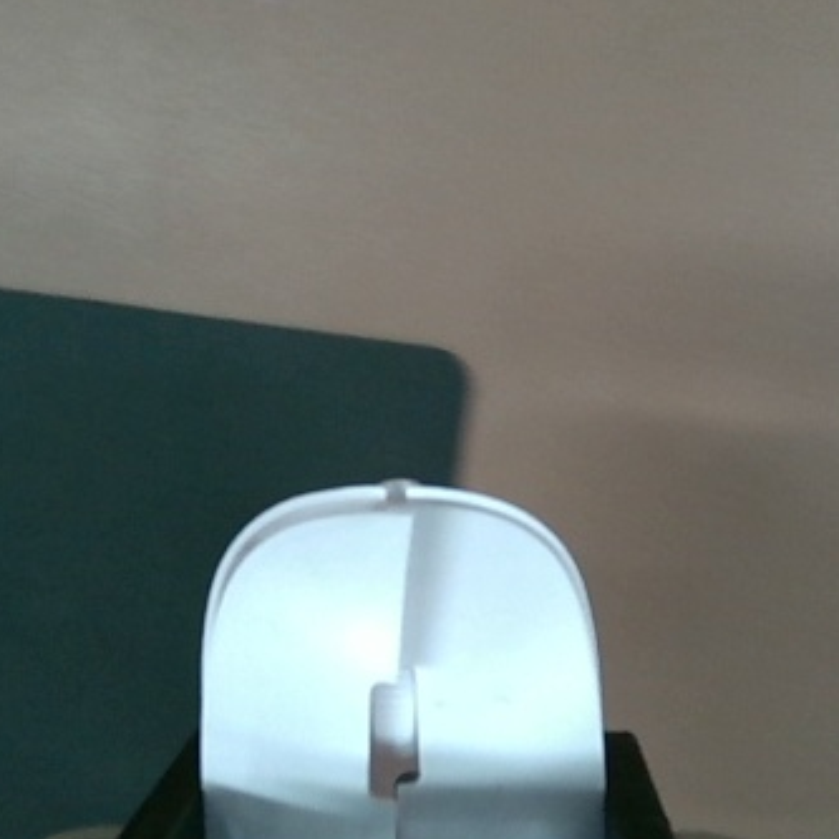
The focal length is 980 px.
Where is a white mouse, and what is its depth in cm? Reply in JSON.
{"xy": [401, 757], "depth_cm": 13.0}
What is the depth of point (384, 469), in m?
0.275
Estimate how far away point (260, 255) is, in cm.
26.4
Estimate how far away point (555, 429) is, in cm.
27.0
